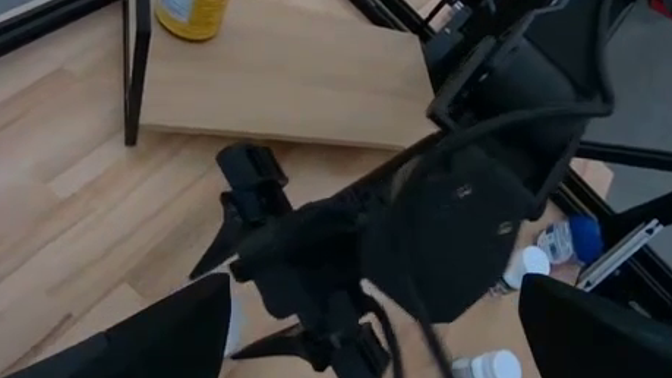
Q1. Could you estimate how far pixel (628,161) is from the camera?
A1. 68.0 cm

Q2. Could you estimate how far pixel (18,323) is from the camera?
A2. 40.0 cm

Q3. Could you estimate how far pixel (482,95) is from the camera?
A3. 25.7 cm

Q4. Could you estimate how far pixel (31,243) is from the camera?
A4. 42.9 cm

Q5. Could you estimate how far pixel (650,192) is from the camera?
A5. 258.1 cm

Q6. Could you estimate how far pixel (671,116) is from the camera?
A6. 301.6 cm

